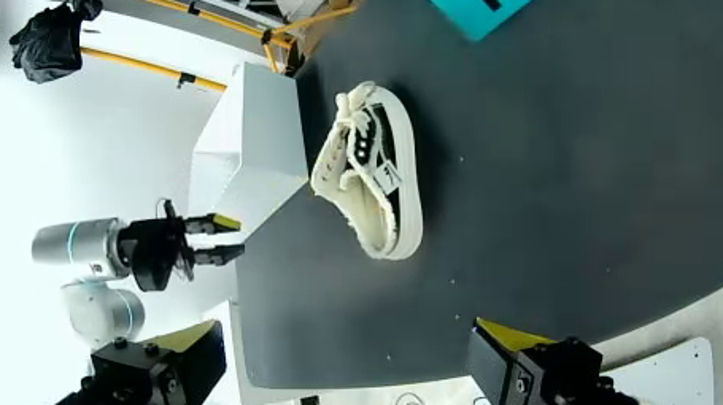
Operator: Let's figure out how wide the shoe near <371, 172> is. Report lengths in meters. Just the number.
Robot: 0.138
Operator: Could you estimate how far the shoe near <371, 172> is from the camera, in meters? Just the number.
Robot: 0.388
